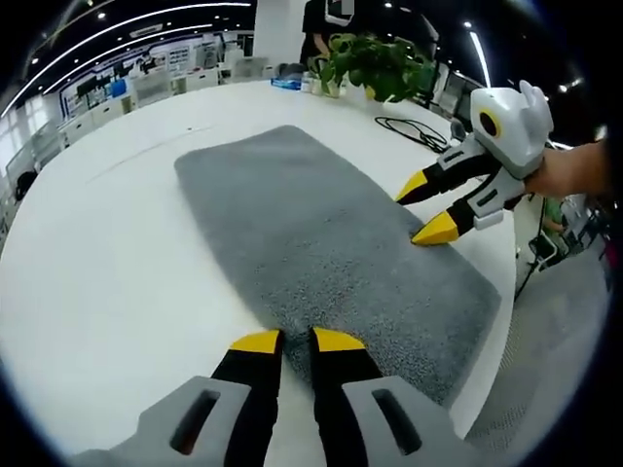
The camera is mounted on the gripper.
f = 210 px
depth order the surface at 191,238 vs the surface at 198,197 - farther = the surface at 198,197
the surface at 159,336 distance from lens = 10.9 cm
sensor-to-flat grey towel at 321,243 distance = 16.0 cm
